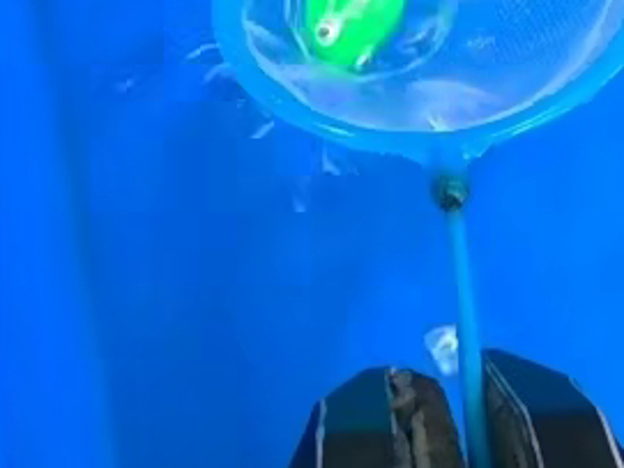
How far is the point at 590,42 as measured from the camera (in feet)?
0.503

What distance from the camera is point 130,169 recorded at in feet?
0.587

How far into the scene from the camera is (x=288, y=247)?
172 millimetres

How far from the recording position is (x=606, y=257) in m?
0.176

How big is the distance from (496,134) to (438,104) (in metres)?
0.011

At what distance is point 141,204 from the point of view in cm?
17.6

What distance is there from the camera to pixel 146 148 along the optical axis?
0.180 metres

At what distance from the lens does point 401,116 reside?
5.95 inches

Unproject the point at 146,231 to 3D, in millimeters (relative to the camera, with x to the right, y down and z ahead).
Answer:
(-31, 0, 174)

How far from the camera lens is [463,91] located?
0.153 m

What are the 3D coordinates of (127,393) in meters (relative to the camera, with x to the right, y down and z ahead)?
(-0.032, 0.028, 0.159)

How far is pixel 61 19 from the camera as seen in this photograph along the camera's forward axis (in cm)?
19.5

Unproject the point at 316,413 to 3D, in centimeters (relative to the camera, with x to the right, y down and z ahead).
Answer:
(0.0, 1.5, 7.7)
